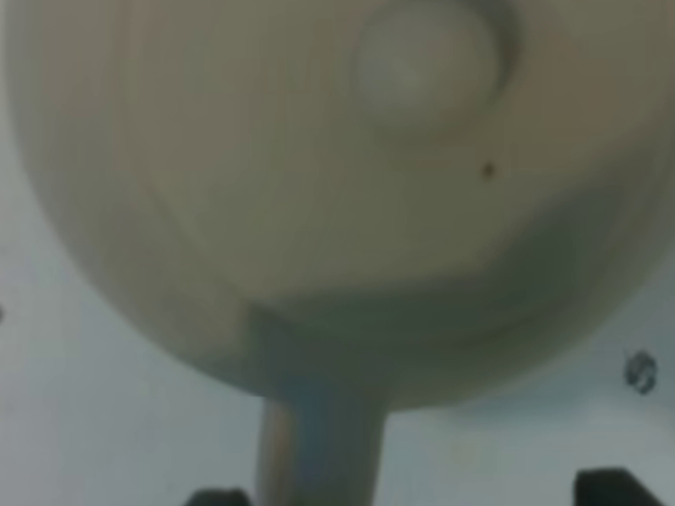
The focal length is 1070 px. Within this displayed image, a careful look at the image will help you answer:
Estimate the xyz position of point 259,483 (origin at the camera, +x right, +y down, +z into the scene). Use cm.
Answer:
(-1.4, 4.0, 18.8)

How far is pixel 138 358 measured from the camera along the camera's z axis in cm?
18.4

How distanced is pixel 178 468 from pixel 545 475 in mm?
65

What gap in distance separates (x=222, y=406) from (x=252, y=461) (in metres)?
0.01

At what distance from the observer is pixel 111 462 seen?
188mm

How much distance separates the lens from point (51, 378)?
0.18 m

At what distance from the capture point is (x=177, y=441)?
0.615 feet

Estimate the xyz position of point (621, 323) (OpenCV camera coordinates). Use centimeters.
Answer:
(5.0, 1.2, 18.8)

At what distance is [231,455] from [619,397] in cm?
6.9

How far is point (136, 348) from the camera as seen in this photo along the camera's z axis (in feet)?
0.60

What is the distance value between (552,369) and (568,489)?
23 mm

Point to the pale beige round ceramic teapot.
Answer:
(381, 97)

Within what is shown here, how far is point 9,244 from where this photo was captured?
18.0 cm

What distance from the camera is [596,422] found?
19.1 centimetres

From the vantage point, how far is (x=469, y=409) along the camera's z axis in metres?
0.19
